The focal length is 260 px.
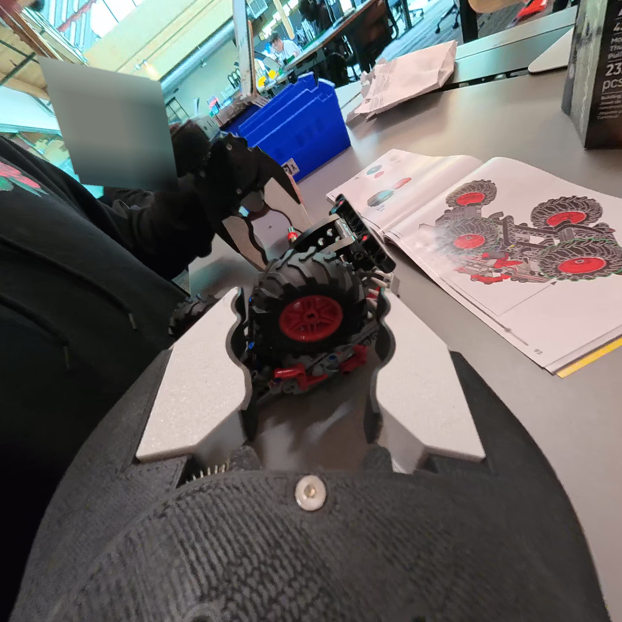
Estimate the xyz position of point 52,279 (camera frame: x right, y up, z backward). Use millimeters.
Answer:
(-221, 27, -224)

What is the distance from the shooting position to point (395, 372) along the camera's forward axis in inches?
3.18

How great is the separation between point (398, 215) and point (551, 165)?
5.19 inches

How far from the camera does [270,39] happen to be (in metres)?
4.094

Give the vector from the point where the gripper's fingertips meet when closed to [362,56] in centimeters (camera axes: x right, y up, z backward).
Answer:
(55.1, 273.9, -266.7)

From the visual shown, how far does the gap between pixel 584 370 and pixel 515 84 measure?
41.2 centimetres

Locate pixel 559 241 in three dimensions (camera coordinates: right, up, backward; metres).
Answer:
(0.178, 0.050, -0.186)

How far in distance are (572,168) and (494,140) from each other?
0.109 m

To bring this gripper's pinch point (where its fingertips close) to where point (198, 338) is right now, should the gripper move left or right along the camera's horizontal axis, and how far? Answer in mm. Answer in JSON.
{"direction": "left", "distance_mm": 40}

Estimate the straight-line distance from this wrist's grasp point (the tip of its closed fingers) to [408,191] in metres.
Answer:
0.229

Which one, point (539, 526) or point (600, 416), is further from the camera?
point (600, 416)

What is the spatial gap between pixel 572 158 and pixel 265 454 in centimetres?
35.8

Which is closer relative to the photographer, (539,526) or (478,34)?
(539,526)

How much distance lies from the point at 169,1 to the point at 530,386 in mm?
6928

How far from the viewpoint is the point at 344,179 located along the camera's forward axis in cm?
44.6

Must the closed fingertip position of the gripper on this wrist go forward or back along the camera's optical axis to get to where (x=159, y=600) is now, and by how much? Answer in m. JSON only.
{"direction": "back", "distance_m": 0.115}

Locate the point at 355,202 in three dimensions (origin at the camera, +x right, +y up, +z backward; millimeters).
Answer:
(64, 153, -370)

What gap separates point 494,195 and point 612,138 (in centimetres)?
8.7

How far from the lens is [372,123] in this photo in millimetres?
544

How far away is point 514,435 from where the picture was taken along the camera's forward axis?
64 millimetres

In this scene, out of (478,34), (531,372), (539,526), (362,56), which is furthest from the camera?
(362,56)

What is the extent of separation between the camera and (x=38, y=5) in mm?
3562

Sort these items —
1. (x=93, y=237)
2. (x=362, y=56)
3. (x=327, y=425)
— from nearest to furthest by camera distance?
(x=327, y=425) < (x=93, y=237) < (x=362, y=56)

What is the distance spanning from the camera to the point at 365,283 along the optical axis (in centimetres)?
15.7

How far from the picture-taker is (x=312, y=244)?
0.188 metres

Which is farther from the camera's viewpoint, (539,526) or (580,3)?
(580,3)

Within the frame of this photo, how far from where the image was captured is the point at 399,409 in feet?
0.229
